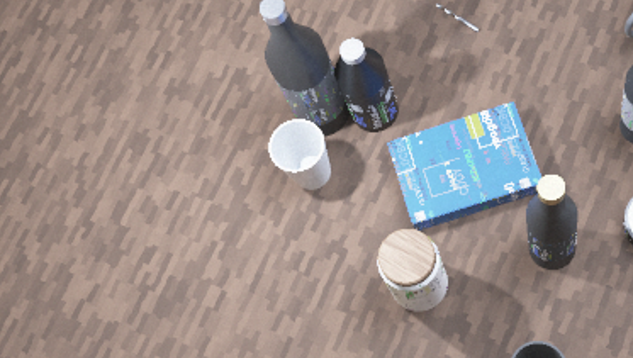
1. How far from the camera would you say the jar at pixel (413, 270) is (metres)?
1.29
2. Tell me how far into the scene the point at (309, 34) sits, measured from the camera. [metres]
1.33
3. So how far away from us is the cup at pixel (301, 151) in this picture (metres)?
1.49
4. Estimate how far the cup at pixel (301, 151) lies from the point at (326, 27) in the physical scene. [metres]
0.20
5. Range to the point at (443, 151) (metres)?
1.44
6. Say which is nearer to the lens: the point at (591, 297) or the point at (302, 14).
point at (591, 297)
7. Can you tell how far the book at pixel (465, 167) is from the camera (metres)?
1.42
8. Tell me the distance from the camera to the point at (455, 99). [metres]
1.50
